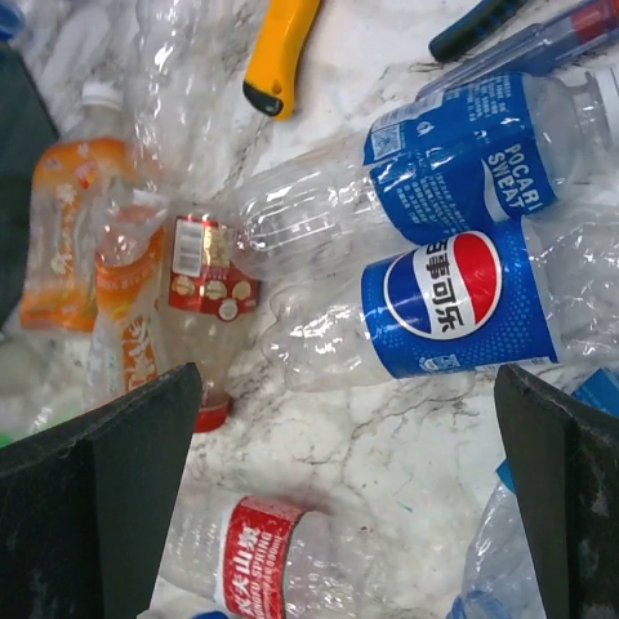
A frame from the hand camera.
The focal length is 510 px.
**Between the claim that the bottle @ 485,151 is further left than the yellow handle and the claim that the yellow handle is further left than the bottle @ 485,151, which is mistaken, the first claim or the second claim?**
The first claim.

**Applying a synthetic depth-of-field filter focused right near the lens, which would lose more detail, the yellow handle or the bottle @ 485,151?**
The yellow handle.

**Exchanging the yellow handle with the bottle @ 485,151, does the bottle @ 485,151 travel toward the image's left or right side?**
Left.

**If a radar at the camera scanned the scene, which of the yellow handle or the bottle @ 485,151 would give the shorter echo delay?**
The bottle.

